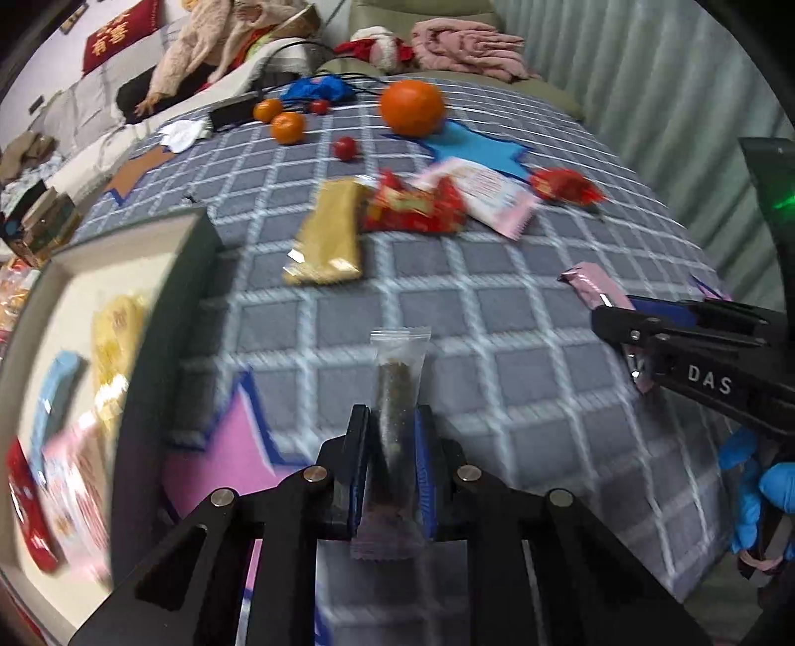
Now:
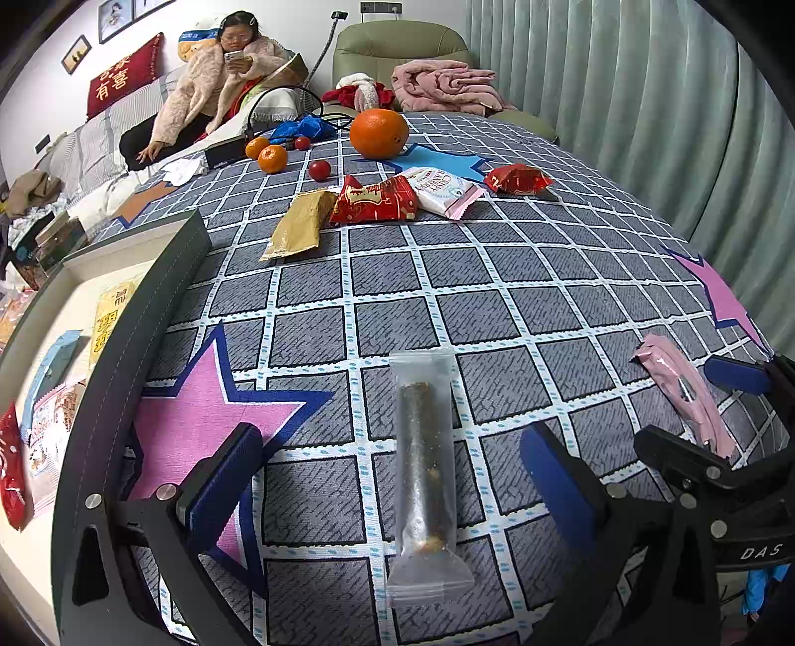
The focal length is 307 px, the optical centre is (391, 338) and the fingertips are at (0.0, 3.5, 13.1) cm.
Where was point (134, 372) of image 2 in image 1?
[154, 429]
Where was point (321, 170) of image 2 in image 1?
[347, 150]
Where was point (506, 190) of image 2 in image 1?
[555, 198]
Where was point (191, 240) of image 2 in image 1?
[199, 248]
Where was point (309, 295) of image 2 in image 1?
[351, 341]
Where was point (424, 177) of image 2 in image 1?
[474, 178]
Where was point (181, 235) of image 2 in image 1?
[185, 245]
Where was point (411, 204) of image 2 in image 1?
[460, 215]
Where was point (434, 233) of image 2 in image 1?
[486, 258]
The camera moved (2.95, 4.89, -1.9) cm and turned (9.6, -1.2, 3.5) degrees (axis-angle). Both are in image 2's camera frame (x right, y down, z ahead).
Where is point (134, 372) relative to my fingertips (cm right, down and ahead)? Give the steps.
Match in image 1: (154, 429)
Lens distortion: too large to triangulate
Depth ≈ 11.4 cm
Right of the camera ≈ -13.0 cm
Down from the camera ≈ 1.7 cm
Offset = (right, down, depth) − fingertips = (-13.0, 1.7, 11.4) − (0.0, 3.5, 13.1) = (-13.0, -1.8, -1.7) cm
Between the fingers? no
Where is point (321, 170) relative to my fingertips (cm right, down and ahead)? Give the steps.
Match in image 1: (347, 150)
Lens distortion: large, but it has little effect on this depth
Corrected for the turn = (347, 150) rotated by (-9.6, 1.2, -3.5) degrees = (348, 218)
Disparity in y = 218 − 170 = 48 px
Pixels from centre = 218 − 338 = -120 px
Depth = (focal length × move down − pixels from centre × move ahead) / disparity = (307 × 4.89 − (-120) × (-1.9)) / 48 = (1501.23 − 228) / 48 = 1273.23 / 48 = 26.5 cm
Right of the camera ≈ -6.9 cm
Down from the camera ≈ -16.7 cm
Offset = (right, down, depth) − fingertips = (-6.9, -16.7, 26.5) − (0.0, 3.5, 13.1) = (-6.9, -20.2, 13.4) cm
Between the fingers? no
